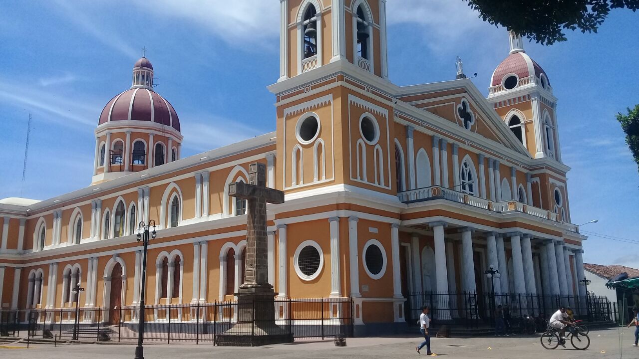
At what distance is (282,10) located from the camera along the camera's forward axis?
2822 cm

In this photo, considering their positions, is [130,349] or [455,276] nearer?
[130,349]

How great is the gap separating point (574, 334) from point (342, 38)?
15.0 m

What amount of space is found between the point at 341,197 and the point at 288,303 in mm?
4783

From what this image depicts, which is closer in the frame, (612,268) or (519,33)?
(519,33)

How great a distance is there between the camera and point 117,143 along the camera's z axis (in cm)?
4438

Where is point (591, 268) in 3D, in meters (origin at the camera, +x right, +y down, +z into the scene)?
(24.38, 7.93, 53.09)

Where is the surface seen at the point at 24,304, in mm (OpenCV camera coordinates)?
(-21433, 9092, 43125)

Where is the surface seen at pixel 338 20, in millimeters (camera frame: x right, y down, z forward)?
(827, -6844, 25531)

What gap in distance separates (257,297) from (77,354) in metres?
5.78

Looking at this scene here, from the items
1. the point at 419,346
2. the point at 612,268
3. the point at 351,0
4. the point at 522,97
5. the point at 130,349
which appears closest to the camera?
the point at 419,346

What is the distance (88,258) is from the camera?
126 feet

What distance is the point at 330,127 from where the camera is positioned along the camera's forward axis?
81.9ft

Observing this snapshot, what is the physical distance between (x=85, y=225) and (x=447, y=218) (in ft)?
84.2

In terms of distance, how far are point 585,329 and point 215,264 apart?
60.0 feet

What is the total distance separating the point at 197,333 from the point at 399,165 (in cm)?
1257

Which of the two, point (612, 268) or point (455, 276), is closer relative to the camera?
point (455, 276)

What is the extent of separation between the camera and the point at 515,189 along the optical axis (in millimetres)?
35594

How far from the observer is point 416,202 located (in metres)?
26.2

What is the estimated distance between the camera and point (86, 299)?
37.9m

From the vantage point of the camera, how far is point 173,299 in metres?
32.8

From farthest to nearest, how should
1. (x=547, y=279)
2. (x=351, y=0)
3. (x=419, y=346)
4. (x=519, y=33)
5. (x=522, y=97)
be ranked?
1. (x=522, y=97)
2. (x=547, y=279)
3. (x=351, y=0)
4. (x=419, y=346)
5. (x=519, y=33)

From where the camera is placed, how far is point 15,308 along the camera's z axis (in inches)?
1705
